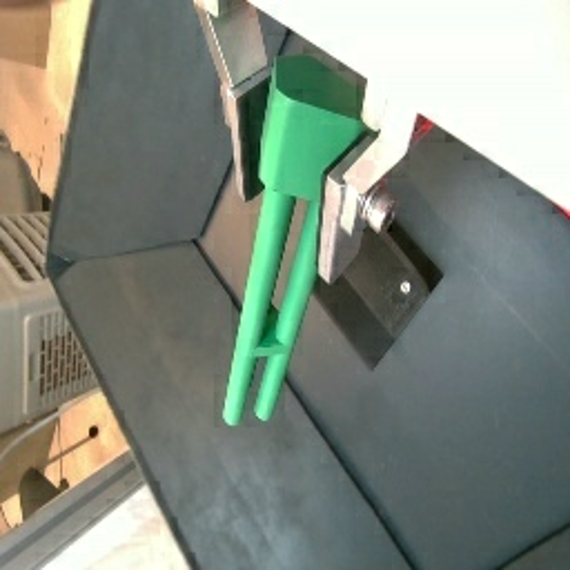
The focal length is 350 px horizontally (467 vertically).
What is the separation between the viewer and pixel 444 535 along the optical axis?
407 mm

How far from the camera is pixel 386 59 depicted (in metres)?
0.069

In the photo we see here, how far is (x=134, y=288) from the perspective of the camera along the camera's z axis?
21.48 inches

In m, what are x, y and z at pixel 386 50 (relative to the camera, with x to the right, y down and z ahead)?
(0.021, -0.035, 0.069)

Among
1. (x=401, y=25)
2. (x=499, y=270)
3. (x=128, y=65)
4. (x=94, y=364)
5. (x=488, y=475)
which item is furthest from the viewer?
(x=94, y=364)

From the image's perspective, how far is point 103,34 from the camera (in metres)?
0.419

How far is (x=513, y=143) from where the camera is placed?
0.201ft

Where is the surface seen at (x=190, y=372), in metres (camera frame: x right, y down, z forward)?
(-0.127, 0.095, 0.502)

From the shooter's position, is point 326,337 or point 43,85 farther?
point 43,85

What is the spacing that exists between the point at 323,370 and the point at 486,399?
7.47 inches

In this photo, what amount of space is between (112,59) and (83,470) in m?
2.875

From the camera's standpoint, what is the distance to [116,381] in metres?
0.503

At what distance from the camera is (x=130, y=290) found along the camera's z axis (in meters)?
0.545

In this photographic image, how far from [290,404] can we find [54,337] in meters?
0.887

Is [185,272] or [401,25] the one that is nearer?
[401,25]

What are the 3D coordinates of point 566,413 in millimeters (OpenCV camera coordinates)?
(274, 91, 327)

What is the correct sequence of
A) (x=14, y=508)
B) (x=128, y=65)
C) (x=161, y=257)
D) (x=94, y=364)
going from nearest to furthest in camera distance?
(x=128, y=65) → (x=94, y=364) → (x=161, y=257) → (x=14, y=508)

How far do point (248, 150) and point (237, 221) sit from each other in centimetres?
38.3

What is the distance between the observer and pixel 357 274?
16.41 inches

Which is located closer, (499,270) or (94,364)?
(499,270)

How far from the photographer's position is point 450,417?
0.386m

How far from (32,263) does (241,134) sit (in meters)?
1.235

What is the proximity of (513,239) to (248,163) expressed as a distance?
0.306 m
